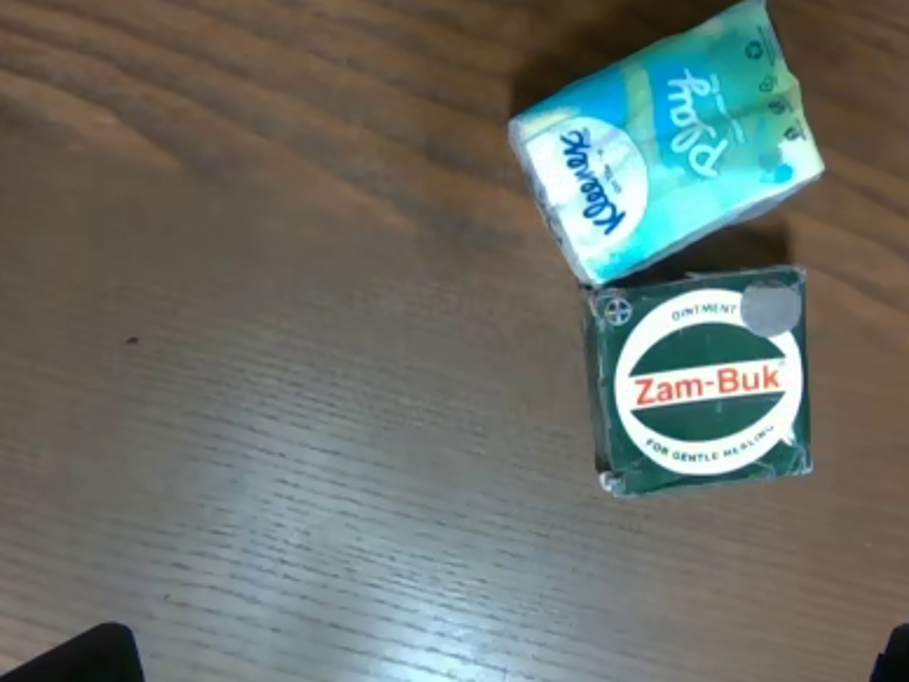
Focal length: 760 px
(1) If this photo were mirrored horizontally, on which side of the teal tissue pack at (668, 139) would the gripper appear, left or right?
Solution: right
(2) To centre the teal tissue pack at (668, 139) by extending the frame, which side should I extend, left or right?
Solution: right
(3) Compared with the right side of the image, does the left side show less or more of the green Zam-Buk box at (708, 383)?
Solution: less
